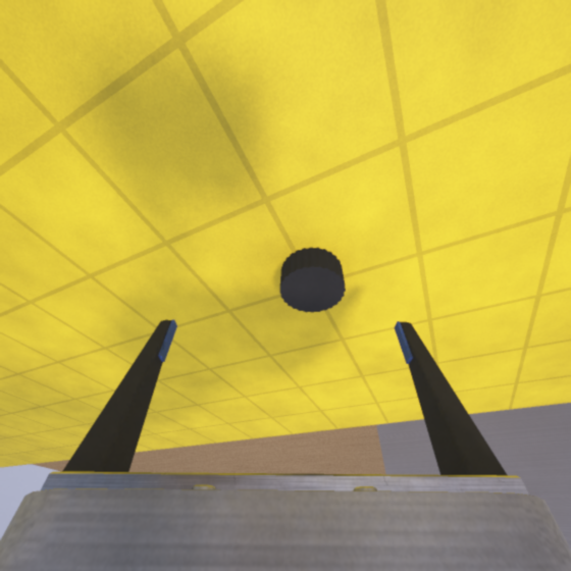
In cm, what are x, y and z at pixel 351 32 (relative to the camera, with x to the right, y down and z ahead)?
(2.0, -7.6, 8.1)

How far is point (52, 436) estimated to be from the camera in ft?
1.25

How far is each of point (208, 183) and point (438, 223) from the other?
105 millimetres

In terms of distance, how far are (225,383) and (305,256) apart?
167 mm

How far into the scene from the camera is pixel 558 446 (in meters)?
1.03

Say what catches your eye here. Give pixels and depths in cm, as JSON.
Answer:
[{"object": "cap", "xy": [312, 279], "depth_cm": 13.1}]

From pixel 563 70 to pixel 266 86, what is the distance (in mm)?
94

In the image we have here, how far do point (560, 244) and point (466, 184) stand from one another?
0.211 feet

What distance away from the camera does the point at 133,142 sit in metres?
0.10

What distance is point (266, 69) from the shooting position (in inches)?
3.44

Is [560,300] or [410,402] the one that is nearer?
[560,300]

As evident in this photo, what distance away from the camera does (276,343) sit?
197 millimetres

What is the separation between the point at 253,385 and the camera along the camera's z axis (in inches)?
9.71

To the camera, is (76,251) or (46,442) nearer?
(76,251)

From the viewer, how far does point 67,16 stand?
80mm

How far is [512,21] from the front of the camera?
7.8 cm

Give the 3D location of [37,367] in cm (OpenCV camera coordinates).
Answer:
(-21.8, 7.2, 23.7)

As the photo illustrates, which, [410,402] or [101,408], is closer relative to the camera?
[410,402]
